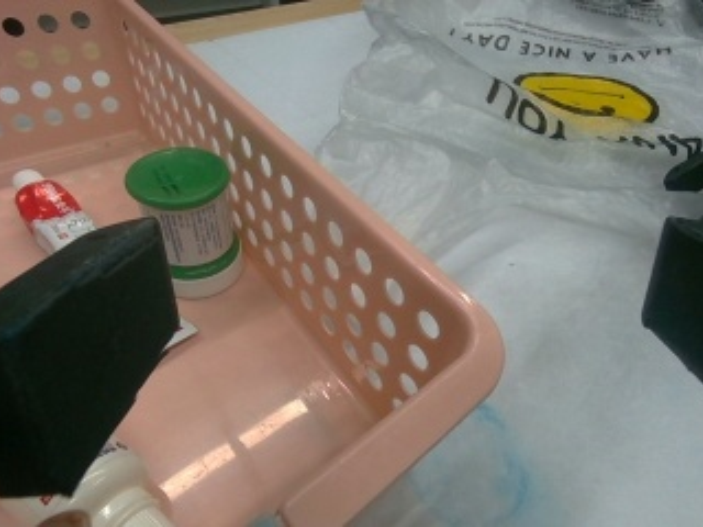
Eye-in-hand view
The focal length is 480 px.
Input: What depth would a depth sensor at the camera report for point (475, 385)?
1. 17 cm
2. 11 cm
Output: 2. 11 cm
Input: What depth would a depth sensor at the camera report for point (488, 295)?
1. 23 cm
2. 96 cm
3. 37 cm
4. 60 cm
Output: 1. 23 cm
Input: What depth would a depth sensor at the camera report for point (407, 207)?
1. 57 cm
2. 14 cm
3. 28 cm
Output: 3. 28 cm
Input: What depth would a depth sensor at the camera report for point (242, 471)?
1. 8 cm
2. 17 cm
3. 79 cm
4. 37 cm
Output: 2. 17 cm
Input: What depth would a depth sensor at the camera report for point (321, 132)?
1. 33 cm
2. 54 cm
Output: 1. 33 cm
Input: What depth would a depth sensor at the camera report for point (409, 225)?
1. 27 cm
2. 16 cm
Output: 1. 27 cm
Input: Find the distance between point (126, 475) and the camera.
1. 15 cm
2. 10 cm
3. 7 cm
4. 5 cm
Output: 1. 15 cm
